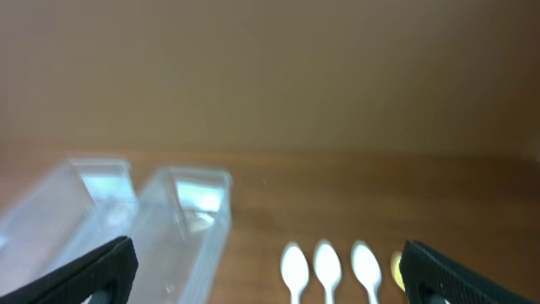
I want to know how far the spot at pixel (x=369, y=175) is from the camera. (Unit: m) Format: JSON
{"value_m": 0.587}
Where in the image can you see any containers? Format: JSON
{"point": [181, 220]}
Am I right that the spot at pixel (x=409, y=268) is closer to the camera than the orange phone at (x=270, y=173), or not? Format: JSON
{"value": null}
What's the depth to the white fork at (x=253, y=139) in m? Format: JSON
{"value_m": null}
What's the range from the camera to the spot at pixel (x=284, y=181) in m? Format: JSON
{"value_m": 0.578}
Can you see the spoons? Format: JSON
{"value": true}
